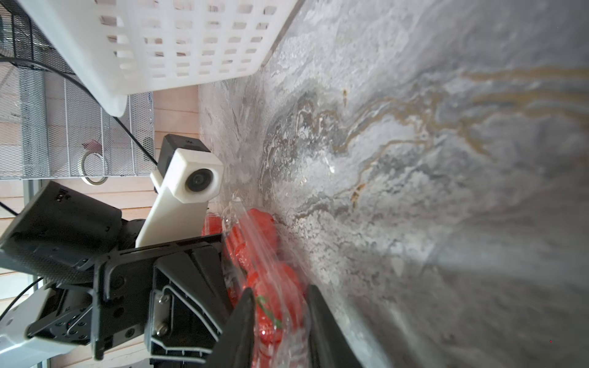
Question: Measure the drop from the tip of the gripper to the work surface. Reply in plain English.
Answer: The fingertips are 0.027 m off the work surface.

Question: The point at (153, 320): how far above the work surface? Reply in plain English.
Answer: Relative to the work surface, the height of the point at (153, 320) is 0.088 m.

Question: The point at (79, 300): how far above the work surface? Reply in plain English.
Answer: The point at (79, 300) is 0.159 m above the work surface.

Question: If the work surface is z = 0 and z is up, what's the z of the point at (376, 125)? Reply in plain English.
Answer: Relative to the work surface, the height of the point at (376, 125) is 0.000 m.

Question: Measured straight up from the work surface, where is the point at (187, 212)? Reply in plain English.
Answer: The point at (187, 212) is 0.063 m above the work surface.

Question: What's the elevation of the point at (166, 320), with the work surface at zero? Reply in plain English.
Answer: Measured up from the work surface, the point at (166, 320) is at 0.080 m.

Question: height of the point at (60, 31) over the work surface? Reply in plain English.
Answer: Measured up from the work surface, the point at (60, 31) is at 0.106 m.

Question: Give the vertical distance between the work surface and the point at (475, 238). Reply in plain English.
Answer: Measured up from the work surface, the point at (475, 238) is at 0.000 m.

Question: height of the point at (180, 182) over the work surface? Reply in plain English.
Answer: Measured up from the work surface, the point at (180, 182) is at 0.067 m.

